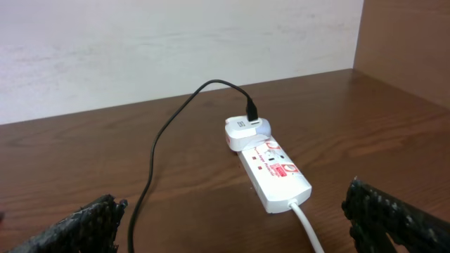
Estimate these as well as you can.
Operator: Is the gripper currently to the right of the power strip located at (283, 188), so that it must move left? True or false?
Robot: False
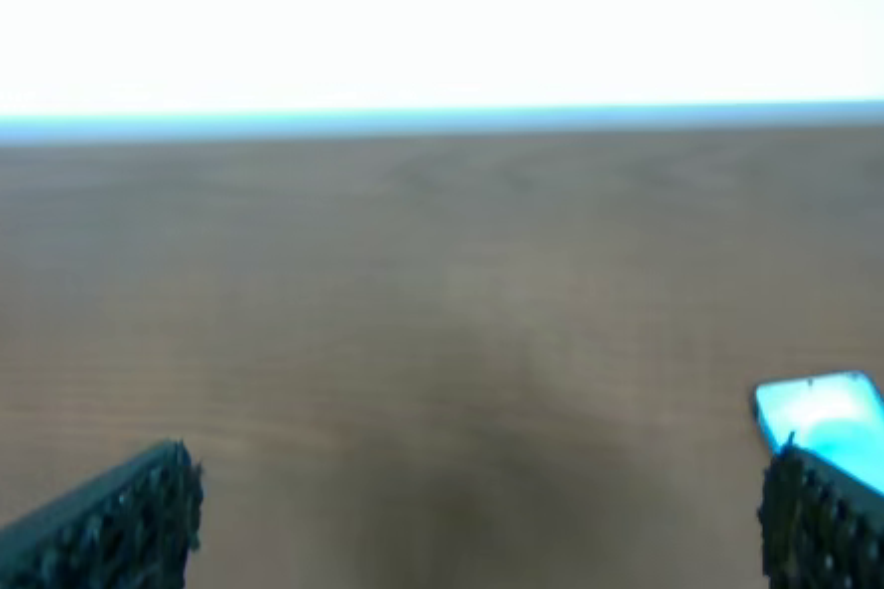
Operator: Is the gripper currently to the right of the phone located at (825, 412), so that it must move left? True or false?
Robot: False
